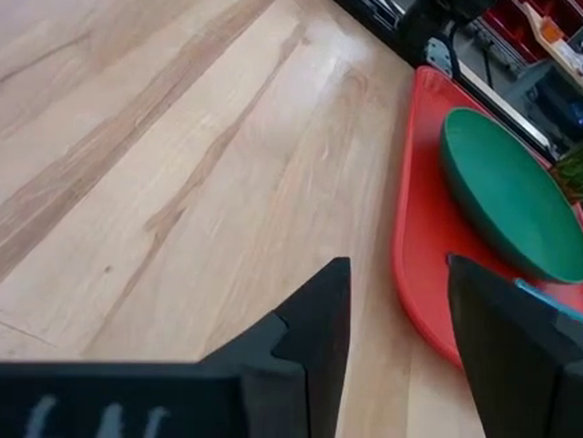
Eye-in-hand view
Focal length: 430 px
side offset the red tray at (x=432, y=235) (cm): right: 6.1
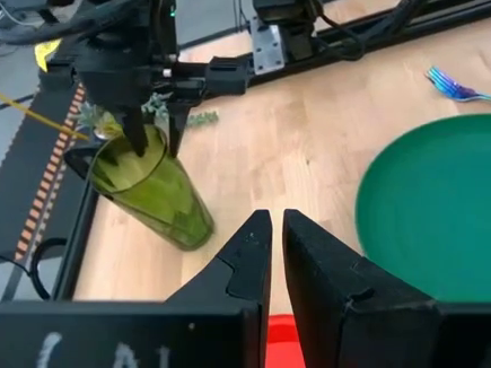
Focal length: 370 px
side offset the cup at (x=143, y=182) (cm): left: 10.6
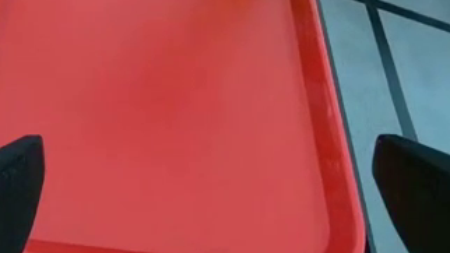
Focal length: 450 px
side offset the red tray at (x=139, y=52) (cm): left: 3.5
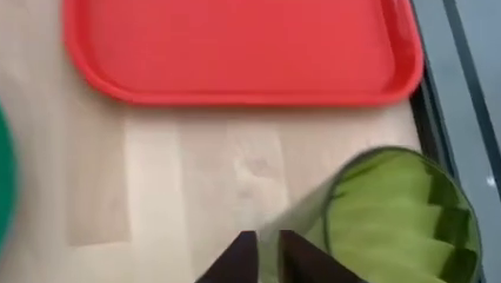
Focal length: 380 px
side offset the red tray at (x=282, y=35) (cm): right: 4.2
